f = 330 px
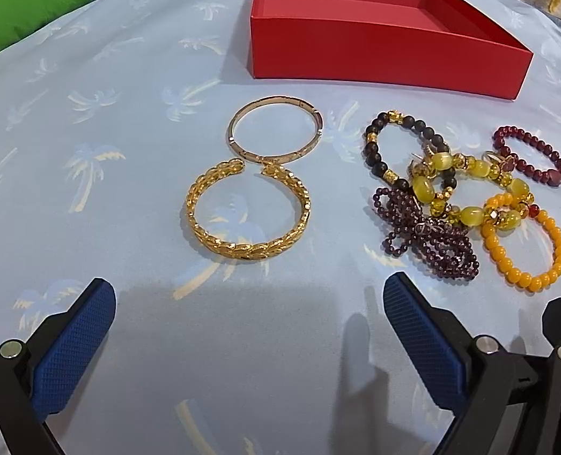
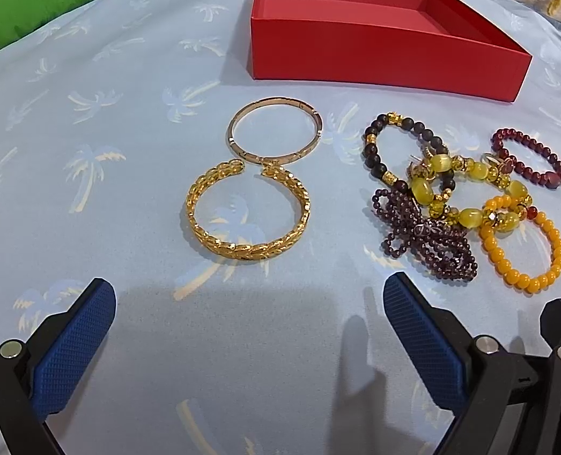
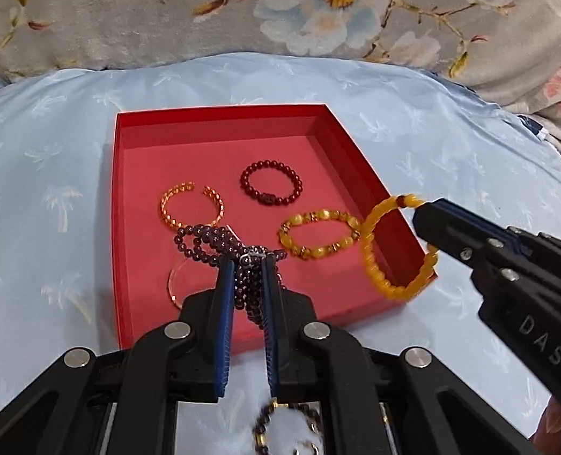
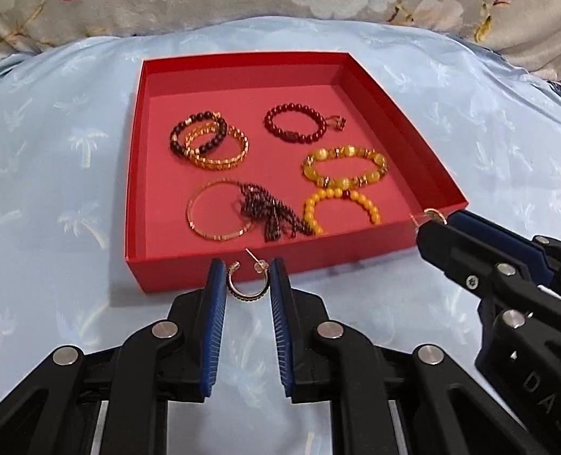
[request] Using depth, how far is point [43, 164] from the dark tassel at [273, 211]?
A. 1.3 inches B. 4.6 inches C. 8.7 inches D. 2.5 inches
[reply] C
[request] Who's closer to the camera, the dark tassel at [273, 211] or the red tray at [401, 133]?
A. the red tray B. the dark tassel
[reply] B
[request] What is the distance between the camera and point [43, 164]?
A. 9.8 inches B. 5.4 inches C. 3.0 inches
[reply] A
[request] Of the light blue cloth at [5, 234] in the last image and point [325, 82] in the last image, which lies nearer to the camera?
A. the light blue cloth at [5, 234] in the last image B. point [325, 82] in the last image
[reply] A
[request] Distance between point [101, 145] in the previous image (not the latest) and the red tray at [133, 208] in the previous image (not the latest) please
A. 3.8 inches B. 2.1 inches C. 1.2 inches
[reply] A
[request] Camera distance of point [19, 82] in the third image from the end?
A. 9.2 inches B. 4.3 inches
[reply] A
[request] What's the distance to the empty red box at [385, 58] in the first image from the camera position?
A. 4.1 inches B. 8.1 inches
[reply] B
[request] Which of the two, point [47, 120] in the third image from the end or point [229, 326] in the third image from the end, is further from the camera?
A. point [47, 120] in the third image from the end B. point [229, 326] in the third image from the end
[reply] A
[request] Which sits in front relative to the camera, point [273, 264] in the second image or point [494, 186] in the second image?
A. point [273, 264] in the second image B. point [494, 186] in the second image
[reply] A
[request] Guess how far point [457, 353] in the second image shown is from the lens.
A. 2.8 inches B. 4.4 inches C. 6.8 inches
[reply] A
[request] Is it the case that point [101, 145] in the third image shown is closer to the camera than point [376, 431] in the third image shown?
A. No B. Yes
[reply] A
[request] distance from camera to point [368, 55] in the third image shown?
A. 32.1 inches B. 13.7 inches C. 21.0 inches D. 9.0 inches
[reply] C
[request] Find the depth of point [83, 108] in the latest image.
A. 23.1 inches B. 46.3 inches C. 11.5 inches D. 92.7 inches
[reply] C
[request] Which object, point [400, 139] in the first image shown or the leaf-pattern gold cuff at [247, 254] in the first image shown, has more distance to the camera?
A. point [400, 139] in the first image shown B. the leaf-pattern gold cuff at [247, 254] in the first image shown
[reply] A
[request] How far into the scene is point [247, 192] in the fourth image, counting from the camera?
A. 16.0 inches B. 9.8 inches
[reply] B
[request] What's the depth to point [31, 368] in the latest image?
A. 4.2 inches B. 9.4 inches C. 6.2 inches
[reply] C
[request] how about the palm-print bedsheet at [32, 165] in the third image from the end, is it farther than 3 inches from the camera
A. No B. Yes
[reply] B
